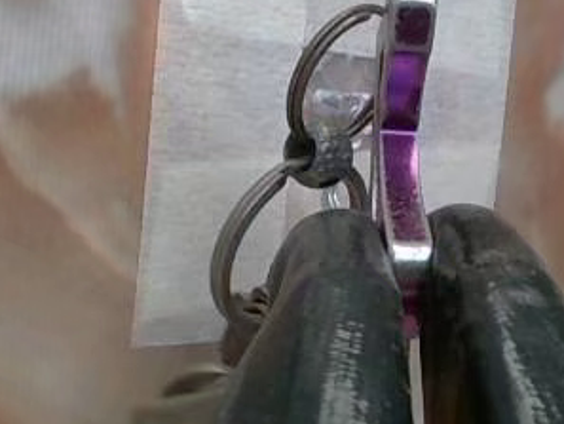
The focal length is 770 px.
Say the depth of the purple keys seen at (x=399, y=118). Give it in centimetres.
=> 12.6cm.
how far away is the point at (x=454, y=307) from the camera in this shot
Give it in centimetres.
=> 7.6cm.
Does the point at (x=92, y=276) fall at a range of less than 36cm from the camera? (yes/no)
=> Yes.
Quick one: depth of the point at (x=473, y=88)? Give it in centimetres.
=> 20.0cm.
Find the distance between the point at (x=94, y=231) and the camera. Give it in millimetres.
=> 154mm.
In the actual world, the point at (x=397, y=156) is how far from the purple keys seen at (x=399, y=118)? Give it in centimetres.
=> 1.0cm.
